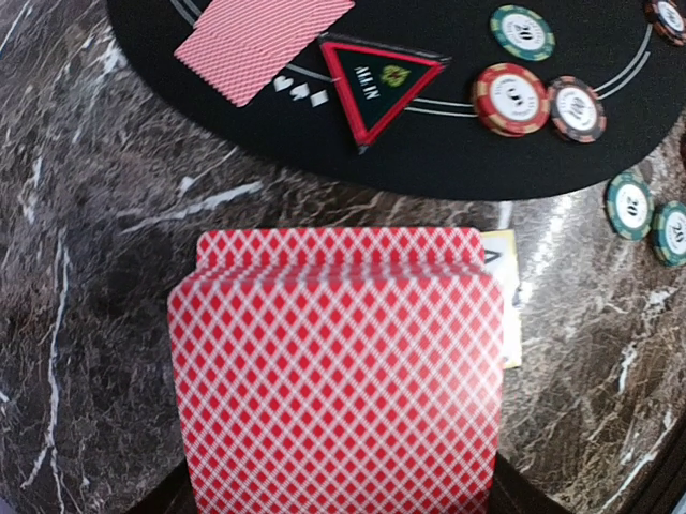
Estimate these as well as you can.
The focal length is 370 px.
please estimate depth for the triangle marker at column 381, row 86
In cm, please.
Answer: Close to 16.9 cm.
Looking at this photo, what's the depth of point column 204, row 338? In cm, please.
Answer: The depth is 6.1 cm.
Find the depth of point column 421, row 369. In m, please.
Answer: The camera is 0.061 m from point column 421, row 369.
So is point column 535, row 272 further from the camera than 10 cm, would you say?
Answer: yes
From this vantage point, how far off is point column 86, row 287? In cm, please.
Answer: About 18.5 cm.
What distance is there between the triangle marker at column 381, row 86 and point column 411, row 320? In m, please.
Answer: 0.145 m
